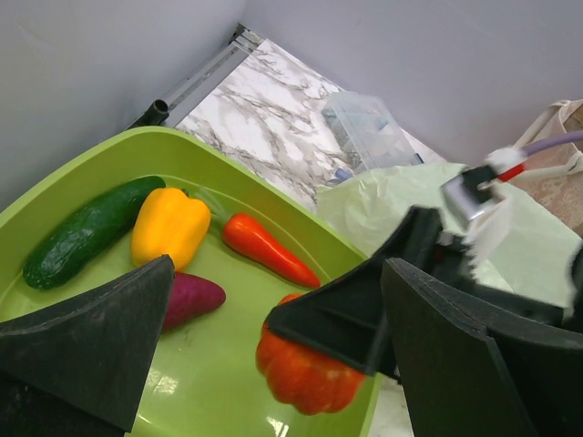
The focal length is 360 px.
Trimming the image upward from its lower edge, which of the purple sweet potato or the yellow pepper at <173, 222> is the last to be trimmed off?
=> the yellow pepper
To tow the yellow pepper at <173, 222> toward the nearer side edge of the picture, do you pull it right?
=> no
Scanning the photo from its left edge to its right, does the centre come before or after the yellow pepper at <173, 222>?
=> after
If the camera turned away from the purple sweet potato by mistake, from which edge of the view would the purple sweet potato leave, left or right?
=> left
